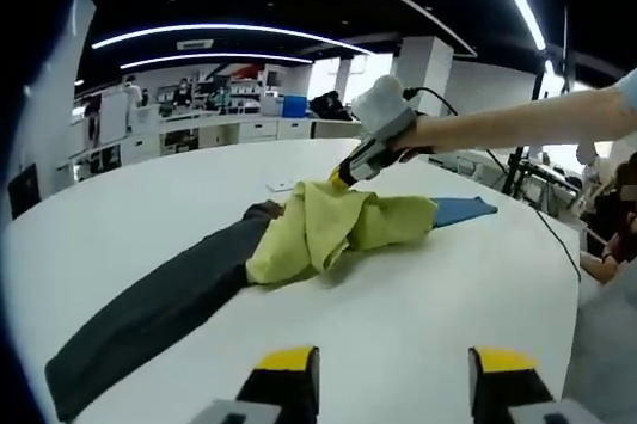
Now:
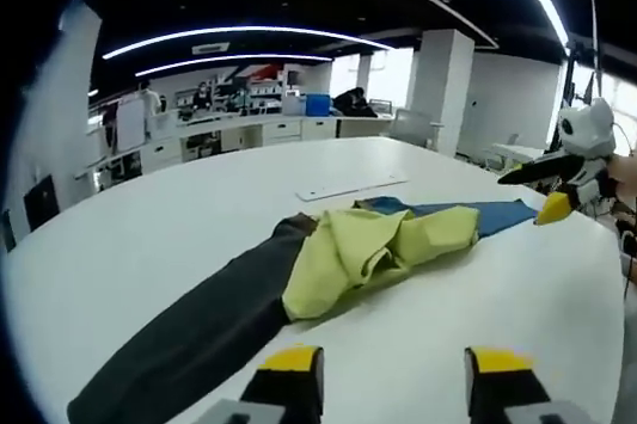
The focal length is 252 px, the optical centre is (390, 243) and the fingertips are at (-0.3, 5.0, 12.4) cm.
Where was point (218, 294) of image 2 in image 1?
[189, 265]
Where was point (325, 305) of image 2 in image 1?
[287, 274]
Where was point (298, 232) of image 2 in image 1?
[265, 215]
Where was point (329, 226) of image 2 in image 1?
[301, 197]
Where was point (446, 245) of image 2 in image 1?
[404, 231]
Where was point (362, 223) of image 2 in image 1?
[329, 201]
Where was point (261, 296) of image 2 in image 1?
[227, 266]
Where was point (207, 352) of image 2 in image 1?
[176, 310]
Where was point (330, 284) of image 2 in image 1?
[293, 258]
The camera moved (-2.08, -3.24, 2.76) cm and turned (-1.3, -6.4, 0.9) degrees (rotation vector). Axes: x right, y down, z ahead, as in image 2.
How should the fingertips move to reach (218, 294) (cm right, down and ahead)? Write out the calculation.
In image 1: (189, 265)
Lens distortion: too large to triangulate
Estimated depth ≈ 22.3 cm
Right of the camera ≈ -18.8 cm
Down from the camera ≈ 5.6 cm
From the fingertips = (right, down, depth) - fingertips = (-18.8, 5.6, 22.3) - (-0.3, 5.0, 12.4) = (-18.5, 0.6, 9.9) cm
If I closed now, would that point be between the fingertips? no
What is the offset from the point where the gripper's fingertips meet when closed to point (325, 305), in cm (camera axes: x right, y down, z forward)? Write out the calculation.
In image 1: (287, 274)
Lens distortion: small
With the camera's turn undone = (287, 274) rotated by (1.3, 6.4, -0.9) degrees = (319, 268)
Shift in y = 268 - 305 = -37 px
Pixels from centre = 268 - 243 = 25 px
Depth = (focal length · move down - pixels from centre · move ahead) / shift = (252 · (-3.24) - 25 · 2.76) / (-37) = (-816.48 - 69) / (-37) = -885.48 / (-37) = 23.9 cm
Right of the camera ≈ -6.5 cm
Down from the camera ≈ 6.1 cm
From the fingertips = (right, down, depth) - fingertips = (-6.5, 6.1, 23.9) - (-0.3, 5.0, 12.4) = (-6.2, 1.1, 11.5) cm
If I closed now, would that point be between the fingertips? no
